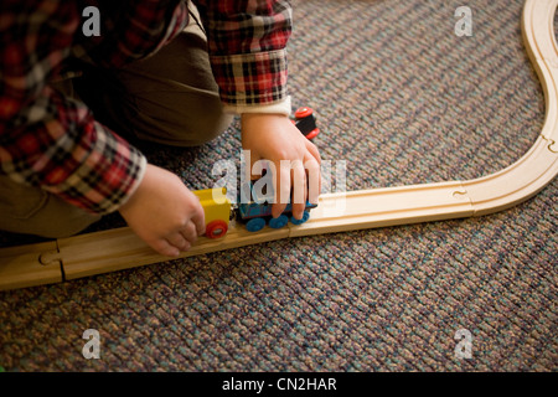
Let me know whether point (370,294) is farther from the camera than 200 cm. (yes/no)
no
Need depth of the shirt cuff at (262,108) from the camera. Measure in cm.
72.7 cm
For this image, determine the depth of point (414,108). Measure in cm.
93.1 cm
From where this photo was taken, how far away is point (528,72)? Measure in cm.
99.1 cm
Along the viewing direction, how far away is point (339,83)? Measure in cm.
93.5 cm
